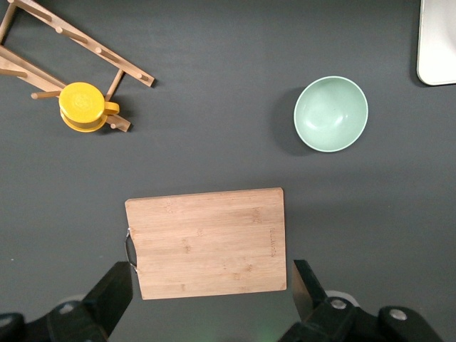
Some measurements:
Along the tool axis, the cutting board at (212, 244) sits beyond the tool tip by 16.6 in.
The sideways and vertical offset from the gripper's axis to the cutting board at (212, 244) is 1.1 in left and 5.0 in down.
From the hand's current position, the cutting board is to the left.
